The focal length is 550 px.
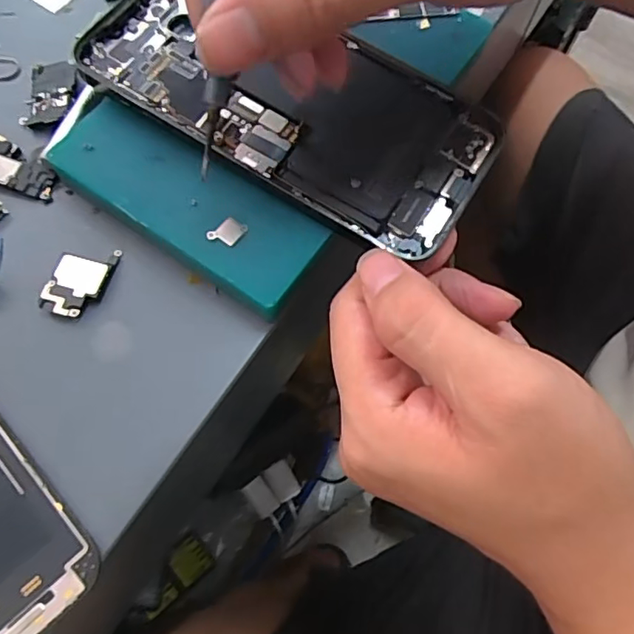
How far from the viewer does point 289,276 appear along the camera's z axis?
0.640 feet

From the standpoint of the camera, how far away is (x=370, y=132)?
0.704 feet

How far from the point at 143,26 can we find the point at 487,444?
209mm

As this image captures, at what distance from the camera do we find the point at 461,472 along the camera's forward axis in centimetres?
15.8

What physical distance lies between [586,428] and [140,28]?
0.728 feet

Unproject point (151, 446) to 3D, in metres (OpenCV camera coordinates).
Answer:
(-0.057, 0.044, 0.189)

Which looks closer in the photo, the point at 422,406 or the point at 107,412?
the point at 422,406

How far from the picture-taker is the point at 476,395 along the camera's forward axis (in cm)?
15.2

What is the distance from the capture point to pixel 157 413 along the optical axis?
19.4 centimetres

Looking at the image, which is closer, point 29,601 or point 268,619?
point 29,601

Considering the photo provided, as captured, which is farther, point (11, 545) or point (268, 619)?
point (268, 619)

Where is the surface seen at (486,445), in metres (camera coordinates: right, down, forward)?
(0.047, 0.036, 0.153)

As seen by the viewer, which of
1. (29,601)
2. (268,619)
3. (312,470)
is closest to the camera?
(29,601)

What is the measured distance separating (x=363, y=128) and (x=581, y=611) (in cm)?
18.3

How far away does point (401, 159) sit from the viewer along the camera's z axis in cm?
20.9

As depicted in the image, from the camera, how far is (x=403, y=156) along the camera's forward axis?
210 mm

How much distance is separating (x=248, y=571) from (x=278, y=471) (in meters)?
0.113

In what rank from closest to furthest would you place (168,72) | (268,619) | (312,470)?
(168,72) < (268,619) < (312,470)

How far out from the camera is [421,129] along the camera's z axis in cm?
21.6

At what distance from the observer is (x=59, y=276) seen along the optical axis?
0.205m

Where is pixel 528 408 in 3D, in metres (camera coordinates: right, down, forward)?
(0.057, 0.025, 0.149)
